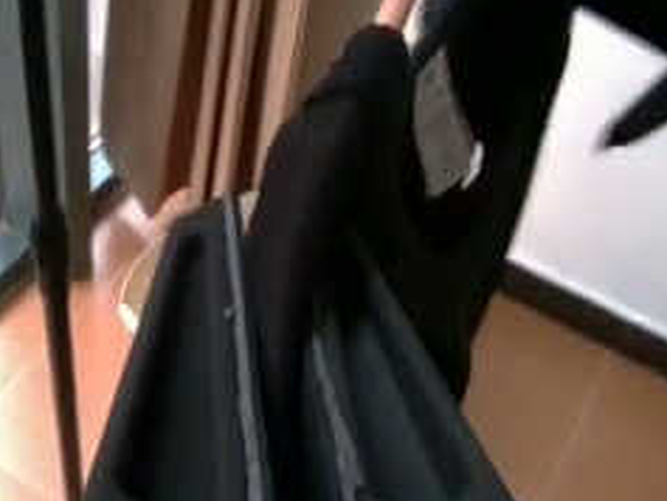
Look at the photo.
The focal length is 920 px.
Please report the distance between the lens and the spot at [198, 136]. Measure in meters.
1.498 m

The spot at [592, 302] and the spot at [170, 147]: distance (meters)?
0.817 m

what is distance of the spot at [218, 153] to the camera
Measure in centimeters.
151.1 cm

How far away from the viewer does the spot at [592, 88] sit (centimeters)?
147.3 cm

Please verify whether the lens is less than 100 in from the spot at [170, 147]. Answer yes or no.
yes

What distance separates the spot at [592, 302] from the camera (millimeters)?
1737 mm

